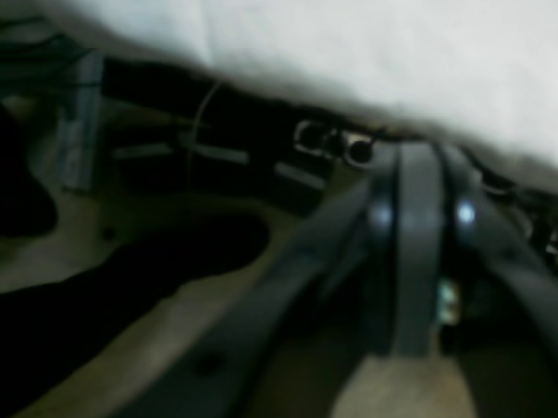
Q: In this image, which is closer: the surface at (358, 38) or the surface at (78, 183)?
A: The surface at (358, 38).
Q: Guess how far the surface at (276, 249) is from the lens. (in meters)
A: 0.976 m.
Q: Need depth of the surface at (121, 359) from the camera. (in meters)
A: 1.108 m.
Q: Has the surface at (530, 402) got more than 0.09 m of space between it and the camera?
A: Nope.
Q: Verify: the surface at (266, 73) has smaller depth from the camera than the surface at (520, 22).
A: Nope.
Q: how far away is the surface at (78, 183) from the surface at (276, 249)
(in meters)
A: 0.345 m.
